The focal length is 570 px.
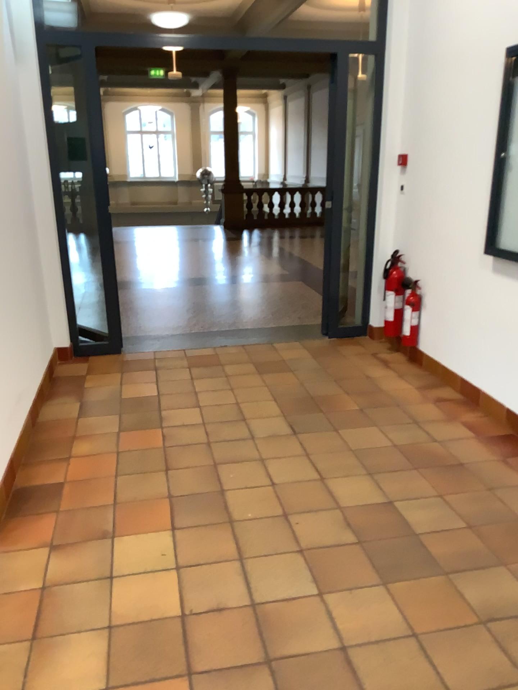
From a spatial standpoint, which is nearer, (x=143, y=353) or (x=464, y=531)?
(x=464, y=531)

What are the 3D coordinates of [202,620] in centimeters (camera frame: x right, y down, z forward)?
(-19, 97, 196)

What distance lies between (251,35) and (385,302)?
2273 mm

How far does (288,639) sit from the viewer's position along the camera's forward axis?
1888 millimetres

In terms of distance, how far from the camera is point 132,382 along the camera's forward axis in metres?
4.05

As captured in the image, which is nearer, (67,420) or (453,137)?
(67,420)

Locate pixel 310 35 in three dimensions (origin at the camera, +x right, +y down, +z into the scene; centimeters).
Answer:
(40, -228, 428)

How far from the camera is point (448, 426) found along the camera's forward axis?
339cm

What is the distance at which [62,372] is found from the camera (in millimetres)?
4203

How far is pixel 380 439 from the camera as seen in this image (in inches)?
128

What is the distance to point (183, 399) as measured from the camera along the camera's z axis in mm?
3783

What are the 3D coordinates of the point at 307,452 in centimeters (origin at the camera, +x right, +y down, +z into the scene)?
(27, 63, 309)

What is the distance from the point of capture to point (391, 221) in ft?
15.5

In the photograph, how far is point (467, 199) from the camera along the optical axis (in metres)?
3.61

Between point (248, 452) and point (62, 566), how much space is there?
3.78 feet

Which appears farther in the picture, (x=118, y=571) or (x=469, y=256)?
(x=469, y=256)

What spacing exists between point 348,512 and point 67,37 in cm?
362

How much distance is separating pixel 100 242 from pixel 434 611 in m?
3.47

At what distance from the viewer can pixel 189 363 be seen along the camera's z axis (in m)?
4.42

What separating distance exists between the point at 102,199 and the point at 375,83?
2.32 m

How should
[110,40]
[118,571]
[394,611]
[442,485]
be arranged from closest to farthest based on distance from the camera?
[394,611] < [118,571] < [442,485] < [110,40]

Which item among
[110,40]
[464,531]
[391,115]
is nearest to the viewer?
[464,531]

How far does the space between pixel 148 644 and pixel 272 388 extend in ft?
7.39
